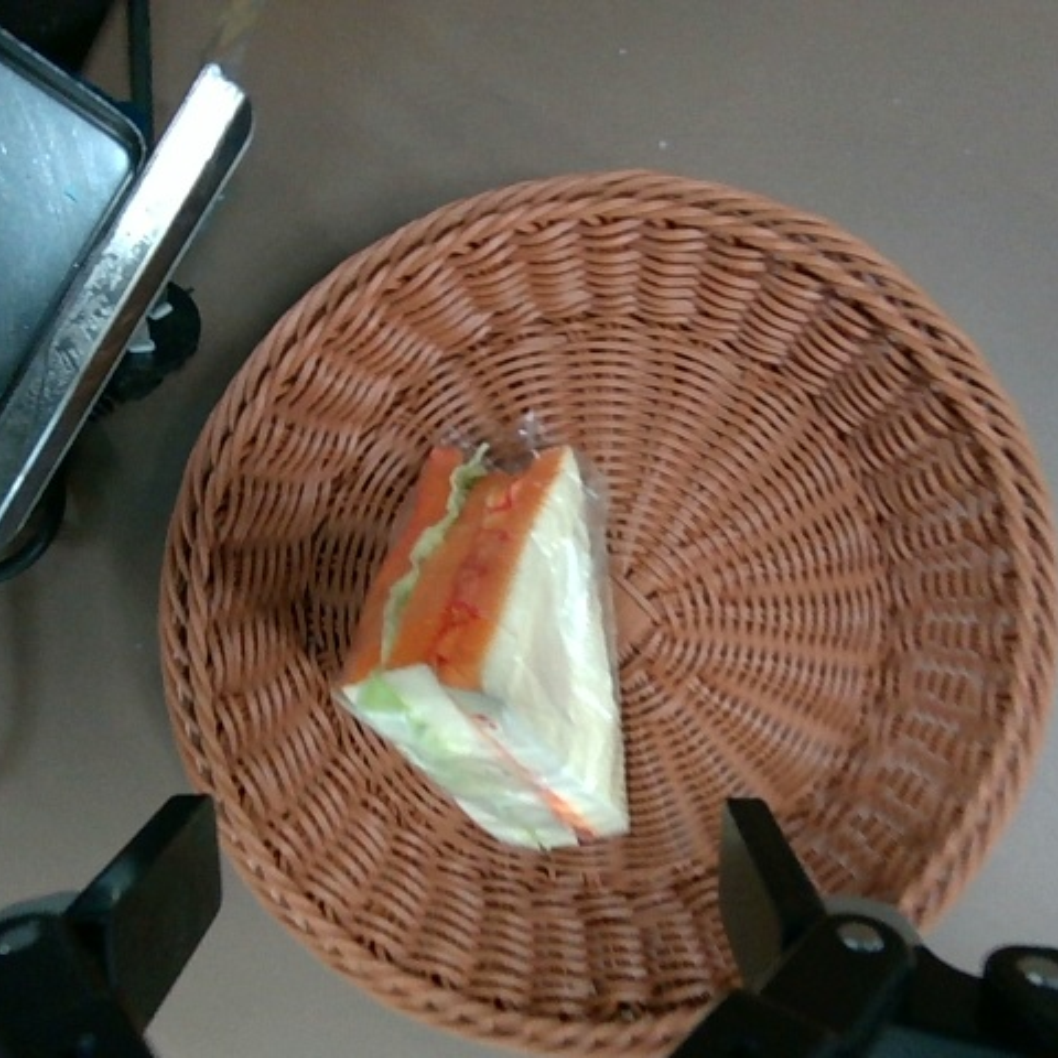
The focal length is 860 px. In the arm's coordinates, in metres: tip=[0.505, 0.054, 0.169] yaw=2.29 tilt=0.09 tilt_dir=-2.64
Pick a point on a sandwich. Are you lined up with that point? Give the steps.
Sandwich: at (492, 651)
Spot straight below the gripper: (485, 736)
Error right in the picture: about 0.003 m
Error up in the picture: about 0.024 m
Picture right, in the arm's axes = (cos(yaw), sin(yaw)) = (cos(2.29), sin(2.29)) = (-0.659, 0.752)
Picture up, in the arm's axes = (-sin(yaw), cos(yaw)) = (-0.752, -0.659)
Move = error right * picture right + error up * picture up = 0.003 * (-0.659, 0.752) + 0.024 * (-0.752, -0.659) = (-0.020, -0.014) m
New position = tip + move = (0.505, 0.054) + (-0.020, -0.014) = (0.485, 0.040) m
Length of the move = sqrt((-0.020)^2 + (-0.014)^2) = 0.024 m
Lined up (within 0.02 m)? 0.024 >= 0.02, so no
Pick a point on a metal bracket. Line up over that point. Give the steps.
Metal bracket: at (93, 333)
Spot straight below the gripper: (485, 736)
Error right in the picture: about -0.108 m
Error up in the picture: about 0.107 m
Picture right, in the arm's axes = (cos(yaw), sin(yaw)) = (cos(2.29), sin(2.29)) = (-0.659, 0.752)
Picture up, in the arm's axes = (-sin(yaw), cos(yaw)) = (-0.752, -0.659)
Move = error right * picture right + error up * picture up = -0.108 * (-0.659, 0.752) + 0.107 * (-0.752, -0.659) = (-0.009, -0.152) m
New position = tip + move = (0.505, 0.054) + (-0.009, -0.152) = (0.496, -0.098) m
Length of the move = sqrt((-0.009)^2 + (-0.152)^2) = 0.152 m
Lined up before the move (within 0.02 m)? 0.152 >= 0.02, so no
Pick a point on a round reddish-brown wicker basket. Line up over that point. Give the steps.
Round reddish-brown wicker basket: at (818, 441)
Spot straight below the gripper: (485, 736)
Error right in the picture: about 0.118 m
Error up in the picture: about 0.076 m
Picture right, in the arm's axes = (cos(yaw), sin(yaw)) = (cos(2.29), sin(2.29)) = (-0.659, 0.752)
Picture up, in the arm's axes = (-sin(yaw), cos(yaw)) = (-0.752, -0.659)
Move = error right * picture right + error up * picture up = 0.118 * (-0.659, 0.752) + 0.076 * (-0.752, -0.659) = (-0.135, 0.039) m
New position = tip + move = (0.505, 0.054) + (-0.135, 0.039) = (0.370, 0.093) m
Length of the move = sqrt((-0.135)^2 + 0.039^2) = 0.141 m
Lined up before the move (within 0.02 m)? 0.141 >= 0.02, so no
